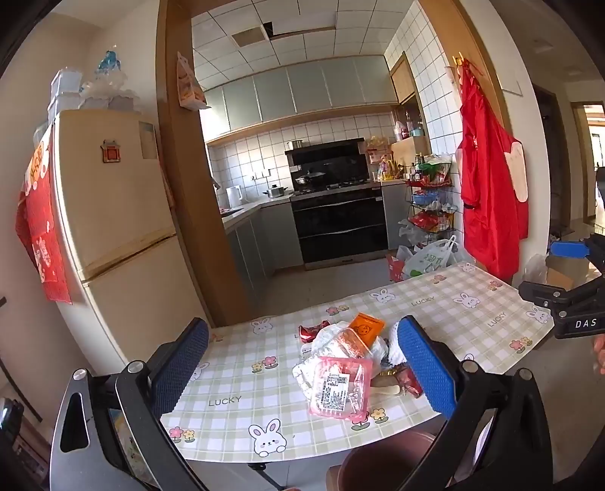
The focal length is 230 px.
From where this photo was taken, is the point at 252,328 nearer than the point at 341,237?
Yes

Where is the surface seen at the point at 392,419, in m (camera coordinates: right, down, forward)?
(0.187, 0.344, 0.358)

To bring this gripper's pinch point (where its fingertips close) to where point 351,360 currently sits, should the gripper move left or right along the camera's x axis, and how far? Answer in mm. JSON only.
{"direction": "right", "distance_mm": 108}

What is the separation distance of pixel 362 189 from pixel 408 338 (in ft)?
7.373

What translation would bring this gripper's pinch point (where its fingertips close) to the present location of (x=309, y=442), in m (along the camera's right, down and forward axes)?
(0.018, 0.350, 0.219)

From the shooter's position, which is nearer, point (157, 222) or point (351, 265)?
point (157, 222)

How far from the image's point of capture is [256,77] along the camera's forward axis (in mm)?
2059

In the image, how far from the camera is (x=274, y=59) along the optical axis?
1.822m

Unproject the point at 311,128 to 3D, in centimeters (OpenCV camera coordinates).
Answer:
(12.4, -148.0, 253.6)

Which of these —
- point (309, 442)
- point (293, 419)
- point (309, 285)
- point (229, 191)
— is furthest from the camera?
point (229, 191)

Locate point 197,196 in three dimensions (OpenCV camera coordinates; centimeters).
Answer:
(-46.9, -24.5, 95.8)

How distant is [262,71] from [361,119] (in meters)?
1.318

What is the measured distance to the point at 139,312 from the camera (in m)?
0.585

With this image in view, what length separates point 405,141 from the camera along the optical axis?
1.918 m

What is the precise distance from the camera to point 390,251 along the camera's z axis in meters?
2.333

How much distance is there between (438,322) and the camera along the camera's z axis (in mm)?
601

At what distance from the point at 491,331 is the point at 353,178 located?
92.15 inches

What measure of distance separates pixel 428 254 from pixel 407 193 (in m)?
0.825

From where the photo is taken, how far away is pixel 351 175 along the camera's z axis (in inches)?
100.28

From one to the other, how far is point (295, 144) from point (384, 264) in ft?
5.425

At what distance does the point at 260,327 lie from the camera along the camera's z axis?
2.647ft

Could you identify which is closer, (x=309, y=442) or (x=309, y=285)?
(x=309, y=442)

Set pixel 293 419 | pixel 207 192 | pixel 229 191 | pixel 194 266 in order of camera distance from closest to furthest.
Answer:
pixel 293 419, pixel 194 266, pixel 207 192, pixel 229 191

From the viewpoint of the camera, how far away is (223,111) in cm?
221.8

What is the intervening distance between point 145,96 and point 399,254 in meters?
2.029

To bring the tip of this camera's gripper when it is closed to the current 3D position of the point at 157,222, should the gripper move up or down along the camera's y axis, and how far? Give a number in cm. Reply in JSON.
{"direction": "up", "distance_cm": 14.2}

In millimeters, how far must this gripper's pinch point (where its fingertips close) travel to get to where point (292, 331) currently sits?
662
